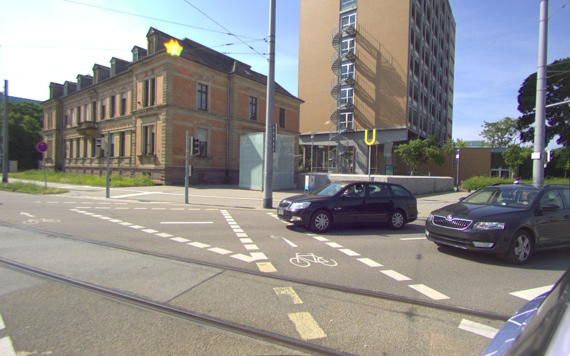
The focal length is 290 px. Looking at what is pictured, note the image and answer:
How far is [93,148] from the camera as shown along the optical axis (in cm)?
3706

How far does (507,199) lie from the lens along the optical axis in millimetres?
7088

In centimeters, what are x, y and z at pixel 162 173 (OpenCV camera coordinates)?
(-1009, -8, 2502)

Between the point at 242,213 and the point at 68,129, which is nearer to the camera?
the point at 242,213

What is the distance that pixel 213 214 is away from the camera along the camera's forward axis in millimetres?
11002

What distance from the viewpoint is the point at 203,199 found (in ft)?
52.1

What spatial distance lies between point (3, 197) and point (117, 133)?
18.7 meters

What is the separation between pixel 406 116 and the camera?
39496 millimetres

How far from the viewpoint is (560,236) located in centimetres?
570

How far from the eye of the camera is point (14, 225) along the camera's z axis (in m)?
7.39

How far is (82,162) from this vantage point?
38.4 meters

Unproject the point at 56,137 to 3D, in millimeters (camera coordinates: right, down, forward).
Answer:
(-32834, -5222, 43134)

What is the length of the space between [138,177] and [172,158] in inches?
132

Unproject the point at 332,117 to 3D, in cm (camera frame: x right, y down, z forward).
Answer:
(763, -821, 4382)

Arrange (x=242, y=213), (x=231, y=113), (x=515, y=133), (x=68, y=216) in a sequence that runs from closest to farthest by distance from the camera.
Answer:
(x=68, y=216), (x=242, y=213), (x=231, y=113), (x=515, y=133)

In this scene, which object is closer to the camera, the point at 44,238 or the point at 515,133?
the point at 44,238

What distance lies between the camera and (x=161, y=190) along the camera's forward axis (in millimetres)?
20028

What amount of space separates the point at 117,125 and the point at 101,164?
5801mm

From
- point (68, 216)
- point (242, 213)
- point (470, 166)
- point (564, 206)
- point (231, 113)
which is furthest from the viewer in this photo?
point (470, 166)

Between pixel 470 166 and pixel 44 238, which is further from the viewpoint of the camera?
pixel 470 166

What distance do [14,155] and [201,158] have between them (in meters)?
45.0

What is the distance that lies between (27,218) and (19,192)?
12446 millimetres

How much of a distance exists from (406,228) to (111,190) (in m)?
18.5
